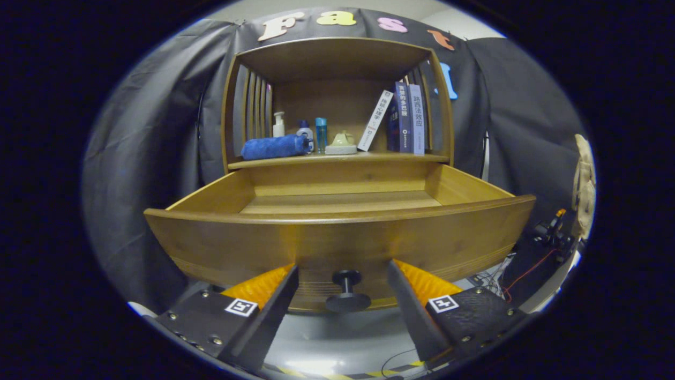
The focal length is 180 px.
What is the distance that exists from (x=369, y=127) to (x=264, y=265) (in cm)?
50.6

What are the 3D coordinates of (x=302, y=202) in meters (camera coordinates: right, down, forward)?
(-0.083, 0.035, 0.412)

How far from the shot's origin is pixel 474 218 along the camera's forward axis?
0.126 meters

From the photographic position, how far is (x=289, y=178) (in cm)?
43.6

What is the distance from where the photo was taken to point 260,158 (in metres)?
0.406

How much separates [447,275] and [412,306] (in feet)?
0.385

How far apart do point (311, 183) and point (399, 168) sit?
0.759 ft

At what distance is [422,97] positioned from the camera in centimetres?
41.4

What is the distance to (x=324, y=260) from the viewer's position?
13.4 centimetres

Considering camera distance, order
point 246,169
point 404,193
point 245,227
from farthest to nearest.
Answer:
point 404,193 > point 246,169 > point 245,227

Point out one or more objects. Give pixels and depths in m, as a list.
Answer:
- drawer floor (339, 202): 0.407 m
- wooden drawer (339, 237): 0.127 m
- pale ornament (342, 142): 0.393 m
- rolled blue towel (275, 147): 0.394 m
- blue tube (321, 134): 0.591 m
- white pump bottle (278, 126): 0.571 m

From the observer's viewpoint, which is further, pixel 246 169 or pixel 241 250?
pixel 246 169

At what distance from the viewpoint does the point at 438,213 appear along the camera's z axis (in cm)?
12.3

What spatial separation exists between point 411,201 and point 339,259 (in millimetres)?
322

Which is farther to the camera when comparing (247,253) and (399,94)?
(399,94)

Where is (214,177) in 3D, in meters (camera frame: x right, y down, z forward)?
(-0.561, -0.071, 0.653)

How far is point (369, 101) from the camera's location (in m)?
0.636

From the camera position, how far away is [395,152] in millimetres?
488
